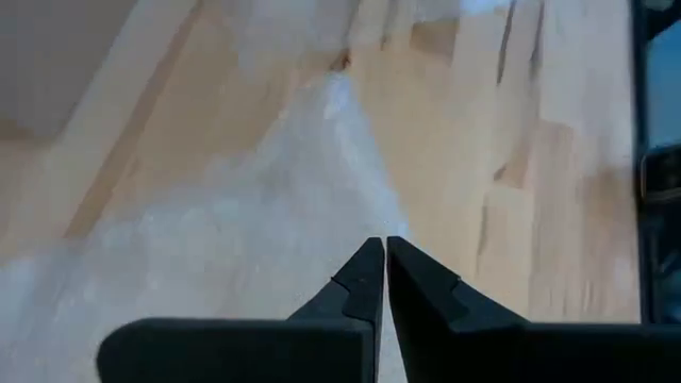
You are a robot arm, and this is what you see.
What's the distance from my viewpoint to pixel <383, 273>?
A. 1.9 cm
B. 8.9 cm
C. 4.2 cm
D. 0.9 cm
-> B
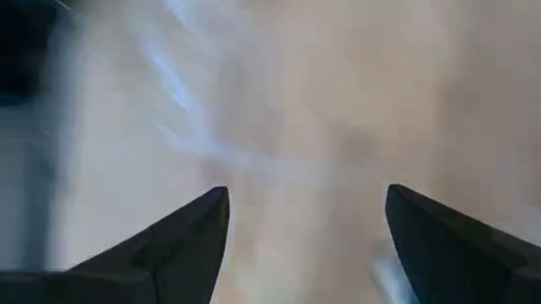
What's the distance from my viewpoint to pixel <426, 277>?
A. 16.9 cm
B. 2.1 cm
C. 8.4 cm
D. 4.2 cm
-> C
